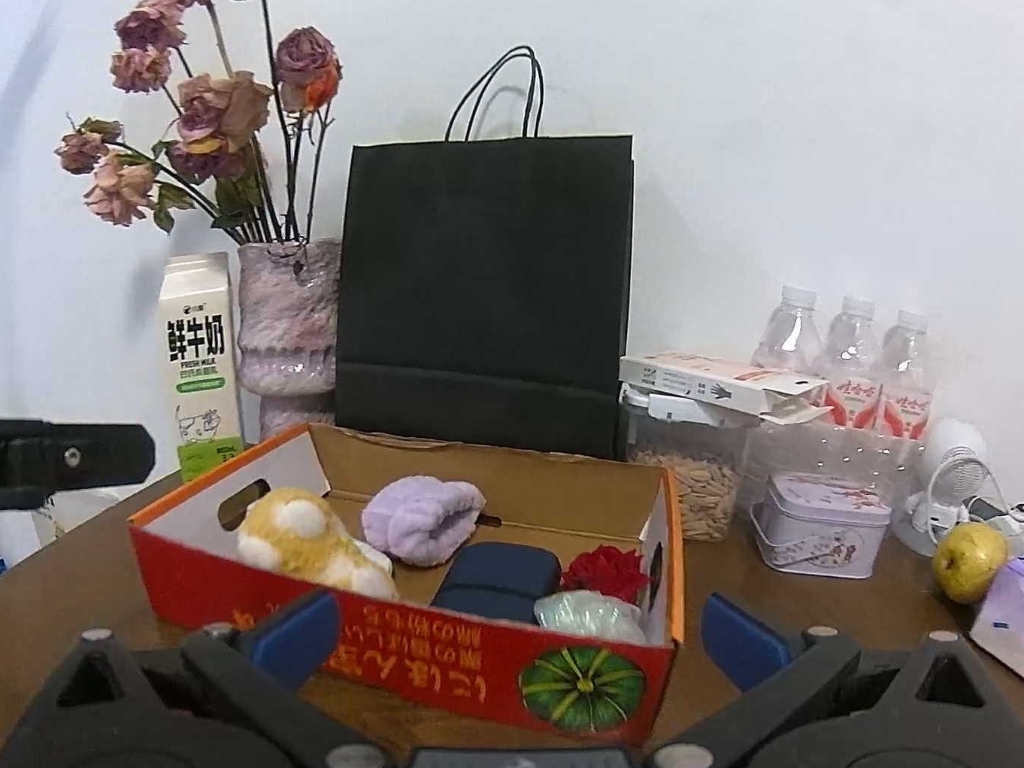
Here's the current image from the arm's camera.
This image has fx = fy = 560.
How wide must the gripper open to fit around the purple cloth located at (418,520)?
Answer:
0.078 m.
Which is at a greater distance from the camera, the purple cloth located at (418,520) or the red cardboard box?
Answer:
The red cardboard box.
For the yellow-white plush toy and the small white bottle located at (849,350), whose distance to the camera is larger?
Answer:
The small white bottle.
